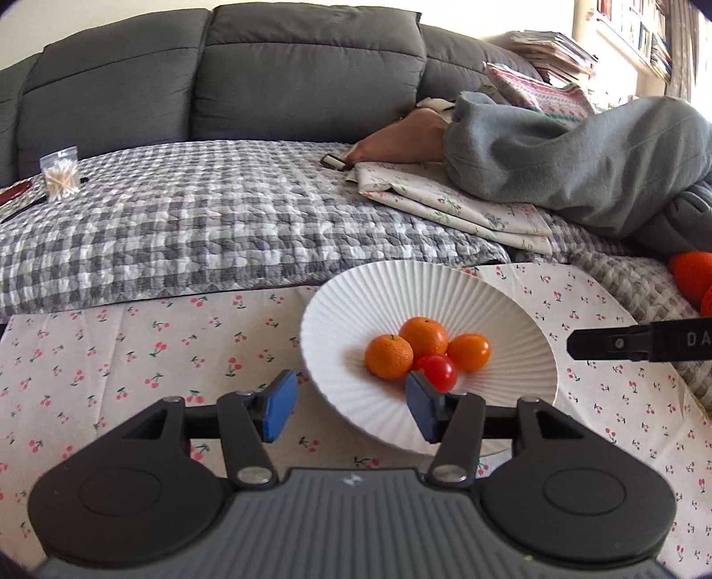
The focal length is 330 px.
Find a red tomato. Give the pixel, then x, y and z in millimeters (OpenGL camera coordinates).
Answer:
[438, 372], at (63, -53, -231)

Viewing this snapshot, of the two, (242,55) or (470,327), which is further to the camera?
(242,55)

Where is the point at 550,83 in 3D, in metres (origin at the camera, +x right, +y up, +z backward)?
(0.728, 0.790, -0.855)

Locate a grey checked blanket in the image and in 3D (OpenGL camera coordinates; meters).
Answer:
(200, 223), at (-0.165, 0.083, -0.330)

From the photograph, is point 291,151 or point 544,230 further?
point 291,151

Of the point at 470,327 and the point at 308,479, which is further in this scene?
the point at 470,327

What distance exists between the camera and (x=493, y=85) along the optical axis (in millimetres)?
614

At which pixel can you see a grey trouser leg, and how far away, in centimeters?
(579, 156), 40.8 centimeters

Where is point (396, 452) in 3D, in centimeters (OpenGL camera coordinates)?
(3.1, -10.7, -21.3)

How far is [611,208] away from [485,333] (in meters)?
0.417

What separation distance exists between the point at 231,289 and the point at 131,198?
199mm

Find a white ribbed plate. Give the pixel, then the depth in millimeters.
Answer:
(401,276), 324 millimeters

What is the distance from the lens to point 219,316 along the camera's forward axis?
29.8 cm

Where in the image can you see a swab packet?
(60, 176)

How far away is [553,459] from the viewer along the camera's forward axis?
55 mm

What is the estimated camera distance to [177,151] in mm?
579

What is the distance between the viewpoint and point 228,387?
240mm

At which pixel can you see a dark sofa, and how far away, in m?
(267, 67), 0.636 m

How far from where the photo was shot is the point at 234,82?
0.634m

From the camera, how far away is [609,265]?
0.396 meters

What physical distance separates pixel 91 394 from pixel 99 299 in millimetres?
119

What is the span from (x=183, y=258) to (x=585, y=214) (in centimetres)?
61.7

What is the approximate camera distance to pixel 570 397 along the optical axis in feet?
0.848
